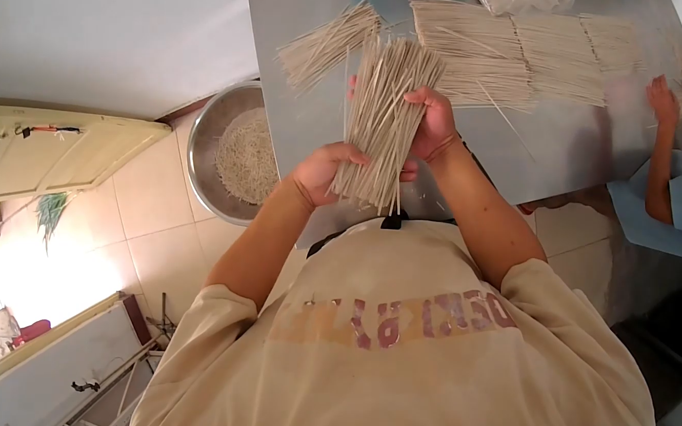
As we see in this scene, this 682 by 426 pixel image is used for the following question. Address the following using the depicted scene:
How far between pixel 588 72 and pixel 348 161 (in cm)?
72.5

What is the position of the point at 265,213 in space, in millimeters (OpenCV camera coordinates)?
(-108, 0, 440)

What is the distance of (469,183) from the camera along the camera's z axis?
42.2 cm

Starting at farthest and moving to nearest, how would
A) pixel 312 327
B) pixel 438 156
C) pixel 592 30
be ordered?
pixel 592 30 > pixel 438 156 > pixel 312 327

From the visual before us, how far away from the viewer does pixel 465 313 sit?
272mm

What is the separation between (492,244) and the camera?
393 mm

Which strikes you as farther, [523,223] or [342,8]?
[342,8]

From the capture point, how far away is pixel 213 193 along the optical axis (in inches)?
60.53

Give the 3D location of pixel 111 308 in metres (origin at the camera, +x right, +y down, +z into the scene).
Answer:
(-1.428, 0.594, 1.511)

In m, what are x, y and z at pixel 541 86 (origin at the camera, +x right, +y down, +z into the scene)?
(0.486, -0.309, 0.610)

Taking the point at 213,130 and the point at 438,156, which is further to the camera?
the point at 213,130

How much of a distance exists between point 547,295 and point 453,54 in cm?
56.3

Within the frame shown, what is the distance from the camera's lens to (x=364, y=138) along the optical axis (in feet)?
1.428

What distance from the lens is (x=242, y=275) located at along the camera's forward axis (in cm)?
41.4

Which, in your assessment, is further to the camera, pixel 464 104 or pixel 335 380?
pixel 464 104

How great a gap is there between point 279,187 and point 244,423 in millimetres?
329

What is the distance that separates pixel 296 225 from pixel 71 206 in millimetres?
2261

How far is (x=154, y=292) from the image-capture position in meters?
1.703

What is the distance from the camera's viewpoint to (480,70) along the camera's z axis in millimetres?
622

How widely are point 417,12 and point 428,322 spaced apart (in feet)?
2.283

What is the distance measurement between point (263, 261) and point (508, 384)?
0.344 meters

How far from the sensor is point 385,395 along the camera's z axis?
201mm

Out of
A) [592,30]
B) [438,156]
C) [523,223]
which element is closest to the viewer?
[523,223]
